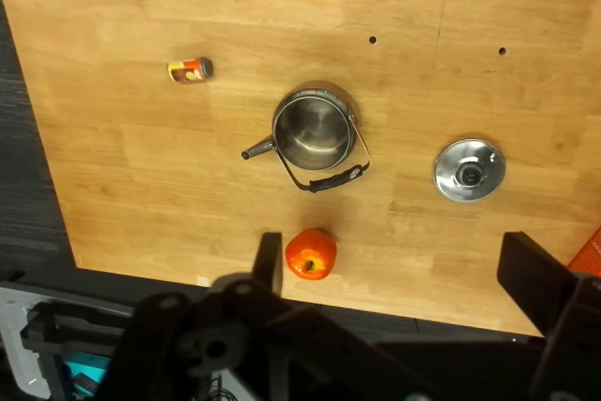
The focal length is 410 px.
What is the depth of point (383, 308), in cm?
73.0
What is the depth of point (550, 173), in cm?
56.3
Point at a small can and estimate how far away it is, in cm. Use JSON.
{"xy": [190, 71], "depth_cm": 55.3}
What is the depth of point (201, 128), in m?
0.621
